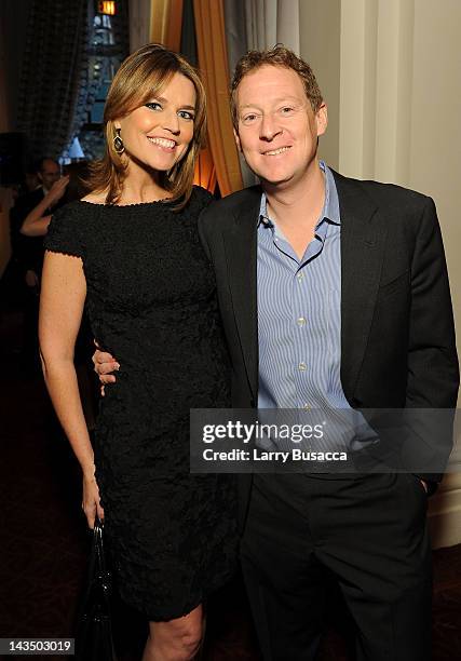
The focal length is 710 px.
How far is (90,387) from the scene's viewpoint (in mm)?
3914

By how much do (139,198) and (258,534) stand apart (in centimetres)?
93

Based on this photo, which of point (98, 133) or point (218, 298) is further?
point (98, 133)

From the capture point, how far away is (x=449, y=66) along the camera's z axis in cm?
239

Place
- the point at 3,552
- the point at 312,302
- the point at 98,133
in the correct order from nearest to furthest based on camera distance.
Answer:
the point at 312,302, the point at 3,552, the point at 98,133

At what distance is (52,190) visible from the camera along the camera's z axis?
17.4 feet

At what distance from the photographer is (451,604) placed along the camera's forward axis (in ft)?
8.55

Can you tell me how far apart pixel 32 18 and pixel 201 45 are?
6.97 m

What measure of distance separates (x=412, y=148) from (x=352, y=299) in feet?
3.58

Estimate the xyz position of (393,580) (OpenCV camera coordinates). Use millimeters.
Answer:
(382, 585, 1650)

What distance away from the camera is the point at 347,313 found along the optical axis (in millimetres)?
1582

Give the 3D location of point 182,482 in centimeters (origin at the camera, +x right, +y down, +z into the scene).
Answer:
(-12, 39, 182)

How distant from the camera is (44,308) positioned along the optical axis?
1.75 metres

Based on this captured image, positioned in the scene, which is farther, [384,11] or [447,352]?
[384,11]

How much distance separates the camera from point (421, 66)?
235cm

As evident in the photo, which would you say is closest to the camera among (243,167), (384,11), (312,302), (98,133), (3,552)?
(312,302)

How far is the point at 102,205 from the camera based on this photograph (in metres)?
1.81

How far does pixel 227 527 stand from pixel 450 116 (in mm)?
1591

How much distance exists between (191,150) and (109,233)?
37 centimetres

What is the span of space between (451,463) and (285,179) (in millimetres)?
1732

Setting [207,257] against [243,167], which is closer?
[207,257]

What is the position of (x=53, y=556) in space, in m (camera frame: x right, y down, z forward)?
(-0.78, 0.99, 3.09)

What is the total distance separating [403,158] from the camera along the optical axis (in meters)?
2.43
